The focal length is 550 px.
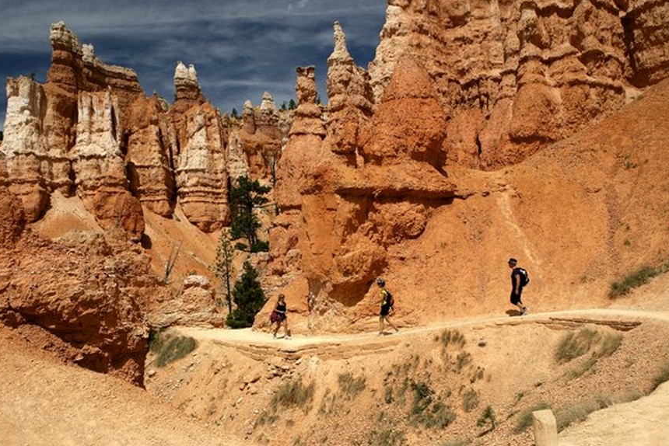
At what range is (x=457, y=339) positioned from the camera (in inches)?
610

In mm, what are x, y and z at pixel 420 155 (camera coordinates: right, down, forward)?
(3512, -2781, 22477)

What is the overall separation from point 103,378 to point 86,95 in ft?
166

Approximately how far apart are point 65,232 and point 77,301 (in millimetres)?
38908

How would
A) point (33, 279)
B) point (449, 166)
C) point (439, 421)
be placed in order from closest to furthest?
point (33, 279) < point (439, 421) < point (449, 166)

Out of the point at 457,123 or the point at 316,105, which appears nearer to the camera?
the point at 457,123

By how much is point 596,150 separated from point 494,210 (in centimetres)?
527

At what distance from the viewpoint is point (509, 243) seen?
2087 cm

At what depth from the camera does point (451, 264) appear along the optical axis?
68.0 feet

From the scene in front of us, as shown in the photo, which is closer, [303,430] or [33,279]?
[33,279]

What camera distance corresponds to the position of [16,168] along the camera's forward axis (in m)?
46.1

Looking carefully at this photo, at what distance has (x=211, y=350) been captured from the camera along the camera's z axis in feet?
77.2

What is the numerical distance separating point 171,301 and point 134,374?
23.6m

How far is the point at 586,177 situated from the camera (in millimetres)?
22269

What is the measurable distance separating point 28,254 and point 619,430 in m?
9.18

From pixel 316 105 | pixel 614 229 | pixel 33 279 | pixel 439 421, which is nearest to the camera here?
pixel 33 279

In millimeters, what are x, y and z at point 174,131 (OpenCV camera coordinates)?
(-18201, -10404, 62222)

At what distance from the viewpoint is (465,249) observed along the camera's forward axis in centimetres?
2107

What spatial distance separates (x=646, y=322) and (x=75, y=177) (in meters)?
49.0

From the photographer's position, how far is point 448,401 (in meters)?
14.1

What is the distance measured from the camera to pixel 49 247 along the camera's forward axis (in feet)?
29.6

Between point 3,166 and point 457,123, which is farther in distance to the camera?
point 3,166

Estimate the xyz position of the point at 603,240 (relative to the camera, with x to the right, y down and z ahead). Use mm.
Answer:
(9636, 629, 19792)
